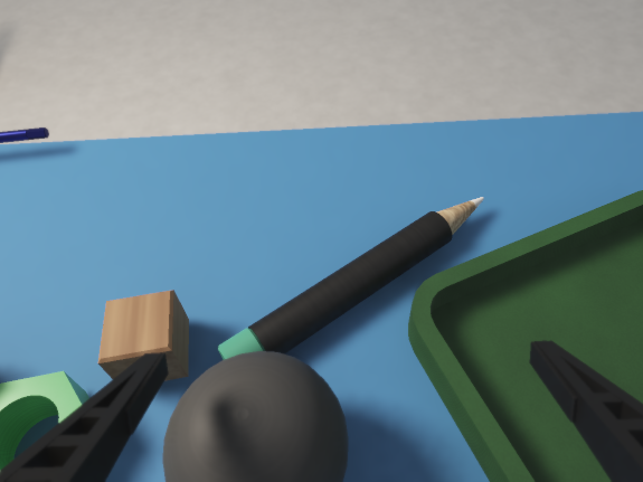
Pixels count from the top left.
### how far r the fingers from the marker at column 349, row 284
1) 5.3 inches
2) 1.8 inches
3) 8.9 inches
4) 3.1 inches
4

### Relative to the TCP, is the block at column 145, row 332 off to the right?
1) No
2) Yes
1

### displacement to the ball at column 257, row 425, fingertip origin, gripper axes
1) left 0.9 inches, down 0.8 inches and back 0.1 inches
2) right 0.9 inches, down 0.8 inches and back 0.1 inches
1

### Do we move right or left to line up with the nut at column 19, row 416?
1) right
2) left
2

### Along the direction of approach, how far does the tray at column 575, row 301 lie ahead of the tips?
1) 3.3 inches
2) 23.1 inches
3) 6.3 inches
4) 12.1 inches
1

